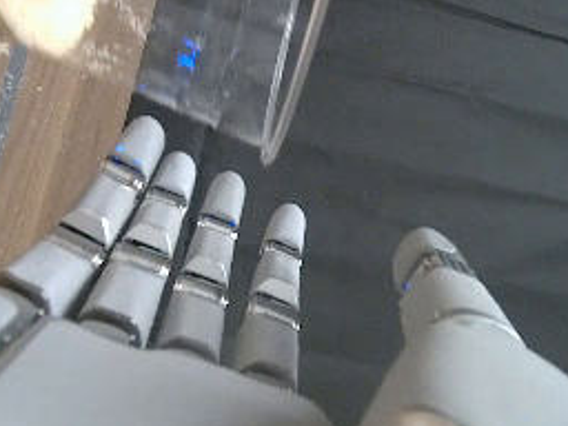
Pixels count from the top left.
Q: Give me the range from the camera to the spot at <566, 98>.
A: Somewhere near 606 millimetres.
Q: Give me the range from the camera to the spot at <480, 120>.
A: Somewhere near 588 millimetres.
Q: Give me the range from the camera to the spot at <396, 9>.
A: Somewhere near 577 millimetres.
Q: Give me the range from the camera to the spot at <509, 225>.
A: Somewhere near 590 millimetres.
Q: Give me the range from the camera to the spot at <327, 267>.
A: Somewhere near 553 millimetres.
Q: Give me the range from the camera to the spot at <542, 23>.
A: Somewhere near 605 millimetres.
